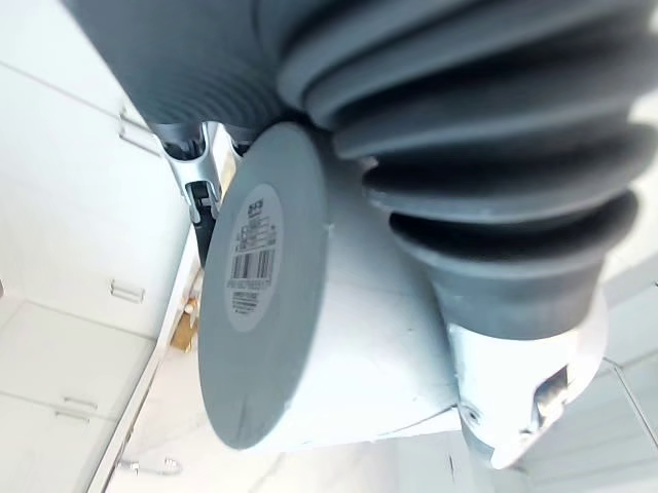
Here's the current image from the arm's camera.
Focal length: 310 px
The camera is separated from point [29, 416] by 1.17 metres.
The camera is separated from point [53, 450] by 1.14 metres.
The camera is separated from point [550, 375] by 0.07 metres.
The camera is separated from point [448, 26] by 0.04 metres.
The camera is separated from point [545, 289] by 0.06 metres.
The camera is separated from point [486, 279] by 0.06 metres.
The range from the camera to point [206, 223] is 0.15 metres.
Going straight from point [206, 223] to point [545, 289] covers 0.14 metres.
